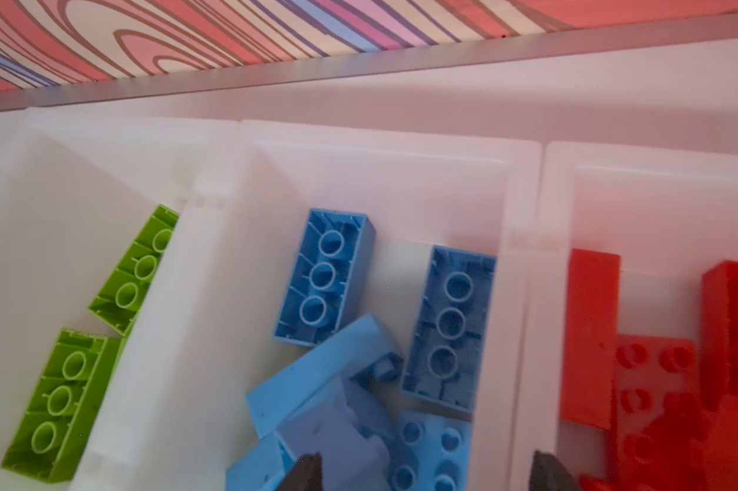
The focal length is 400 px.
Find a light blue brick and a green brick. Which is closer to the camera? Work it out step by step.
Light blue brick: pixel (358, 354), depth: about 16.6 cm
Green brick: pixel (51, 437), depth: about 19.8 cm
Comparison: 16.6 < 19.8
Answer: light blue brick
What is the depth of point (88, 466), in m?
0.125
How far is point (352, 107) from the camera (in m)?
0.264
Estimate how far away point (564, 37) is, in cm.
27.0
